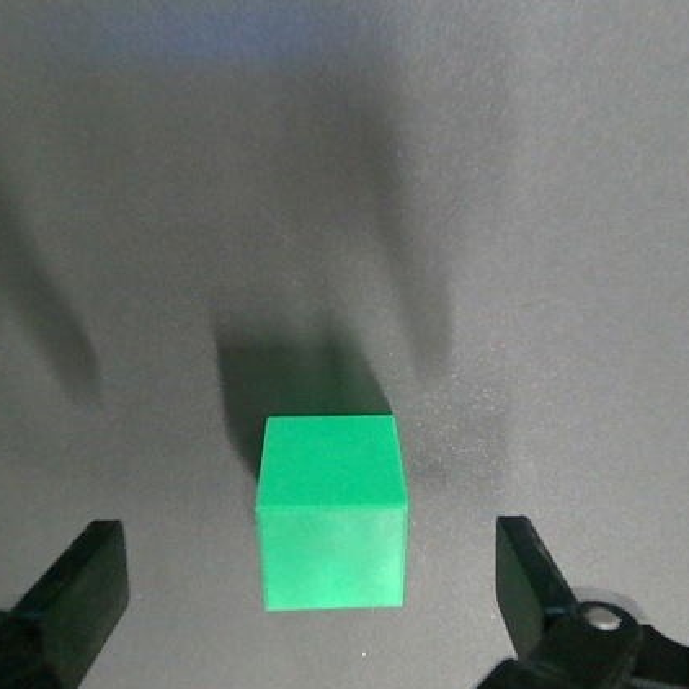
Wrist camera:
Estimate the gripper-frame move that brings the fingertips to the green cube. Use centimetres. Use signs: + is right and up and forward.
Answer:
0.6, 2.1, -2.0
